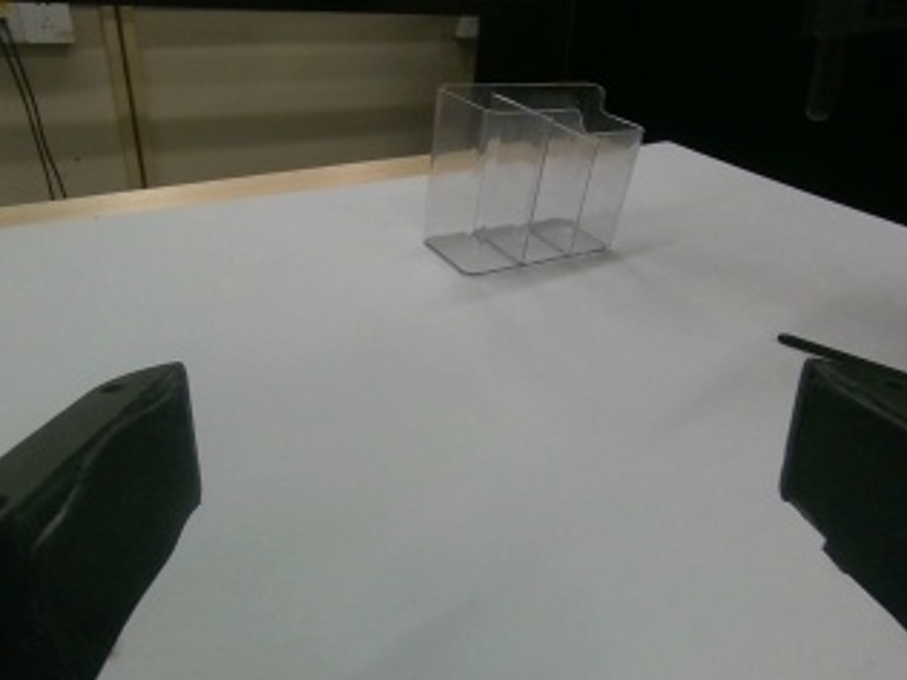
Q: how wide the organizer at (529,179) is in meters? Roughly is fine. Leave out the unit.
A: 0.13
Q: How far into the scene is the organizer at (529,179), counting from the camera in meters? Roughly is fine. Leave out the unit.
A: 0.37
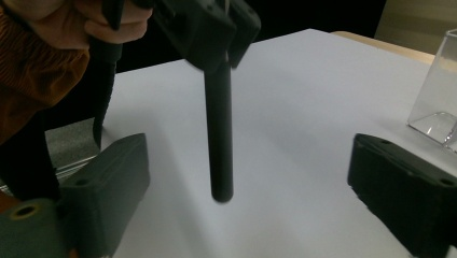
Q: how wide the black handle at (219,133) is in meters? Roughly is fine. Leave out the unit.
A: 0.01
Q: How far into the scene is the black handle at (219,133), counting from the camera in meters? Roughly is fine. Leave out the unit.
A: 0.11
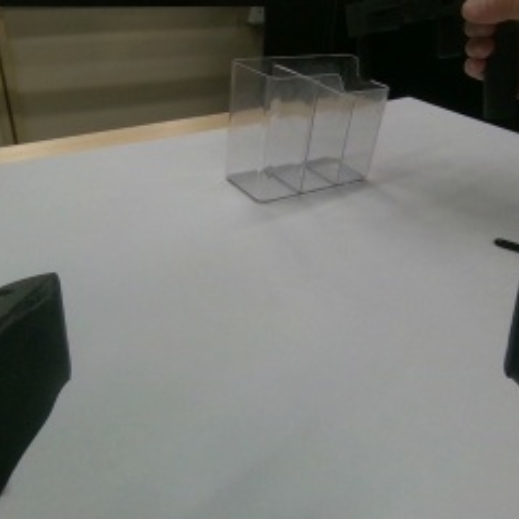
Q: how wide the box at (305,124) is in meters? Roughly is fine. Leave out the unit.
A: 0.13
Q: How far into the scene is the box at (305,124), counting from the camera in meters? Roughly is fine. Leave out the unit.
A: 0.37
